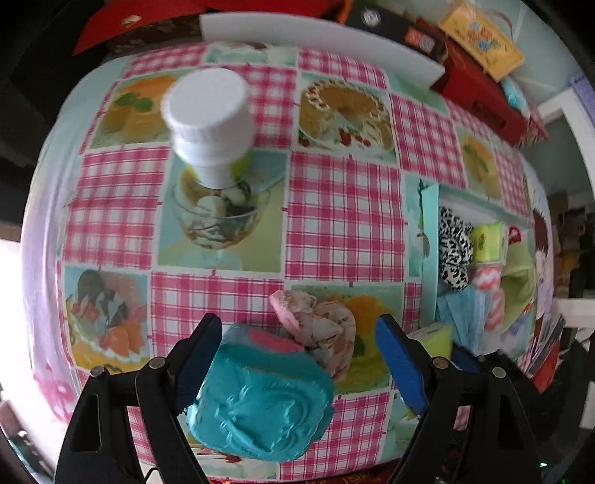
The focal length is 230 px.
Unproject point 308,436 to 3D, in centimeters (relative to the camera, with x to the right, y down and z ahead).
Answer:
(0.7, 10.5, 10.3)

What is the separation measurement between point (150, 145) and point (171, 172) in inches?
1.72

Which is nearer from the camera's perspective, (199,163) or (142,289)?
(199,163)

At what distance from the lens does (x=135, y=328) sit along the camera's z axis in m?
0.160

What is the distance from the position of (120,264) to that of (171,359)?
14.6 centimetres

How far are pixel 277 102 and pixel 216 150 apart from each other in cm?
12.8

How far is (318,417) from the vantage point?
0.105m

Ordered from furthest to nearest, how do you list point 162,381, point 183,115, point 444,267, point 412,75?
point 412,75
point 444,267
point 183,115
point 162,381

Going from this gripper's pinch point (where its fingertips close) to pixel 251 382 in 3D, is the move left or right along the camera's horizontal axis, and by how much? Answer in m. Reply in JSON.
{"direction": "left", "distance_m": 0.022}

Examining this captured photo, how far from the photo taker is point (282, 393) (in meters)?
0.101

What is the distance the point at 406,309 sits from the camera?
8.06 inches

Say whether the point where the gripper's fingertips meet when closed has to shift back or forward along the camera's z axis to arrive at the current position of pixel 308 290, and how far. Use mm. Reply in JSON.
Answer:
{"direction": "forward", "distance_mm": 60}

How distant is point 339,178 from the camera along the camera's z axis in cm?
20.5

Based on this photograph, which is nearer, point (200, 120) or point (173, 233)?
point (200, 120)

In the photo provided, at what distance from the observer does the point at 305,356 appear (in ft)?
0.399

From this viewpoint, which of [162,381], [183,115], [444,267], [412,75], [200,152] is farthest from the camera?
[412,75]

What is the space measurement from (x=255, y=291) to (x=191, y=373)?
4.44 inches

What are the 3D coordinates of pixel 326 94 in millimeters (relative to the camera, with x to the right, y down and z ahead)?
(34, -180, 206)

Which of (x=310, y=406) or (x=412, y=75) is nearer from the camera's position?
(x=310, y=406)

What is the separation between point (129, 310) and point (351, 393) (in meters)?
0.224

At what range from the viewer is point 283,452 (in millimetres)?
100

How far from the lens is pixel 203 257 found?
0.588 ft

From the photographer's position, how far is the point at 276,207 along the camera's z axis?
7.61 inches

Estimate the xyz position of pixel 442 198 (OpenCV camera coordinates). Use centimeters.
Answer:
(16.7, -6.5, 21.7)

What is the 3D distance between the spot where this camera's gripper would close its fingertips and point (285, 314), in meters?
0.027

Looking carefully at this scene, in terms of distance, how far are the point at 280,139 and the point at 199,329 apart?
18.0 centimetres

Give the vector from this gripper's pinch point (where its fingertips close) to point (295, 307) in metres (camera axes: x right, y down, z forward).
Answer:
(-0.001, 0.002, 0.029)
